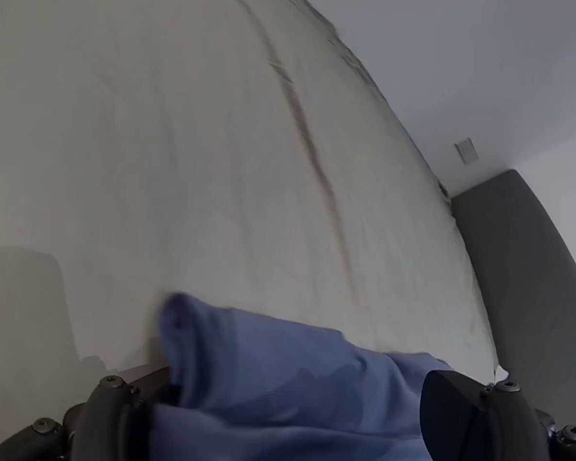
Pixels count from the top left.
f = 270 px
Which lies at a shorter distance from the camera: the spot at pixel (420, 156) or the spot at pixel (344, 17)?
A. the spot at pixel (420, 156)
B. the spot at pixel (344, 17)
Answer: B
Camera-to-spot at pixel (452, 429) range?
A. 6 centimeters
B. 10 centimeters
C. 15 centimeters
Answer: A
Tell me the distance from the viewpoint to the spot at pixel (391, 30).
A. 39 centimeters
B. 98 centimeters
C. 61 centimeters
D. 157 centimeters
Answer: B
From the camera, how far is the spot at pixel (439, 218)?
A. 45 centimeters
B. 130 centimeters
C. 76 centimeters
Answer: C
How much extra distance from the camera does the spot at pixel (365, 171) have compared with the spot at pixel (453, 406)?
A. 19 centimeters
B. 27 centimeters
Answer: B
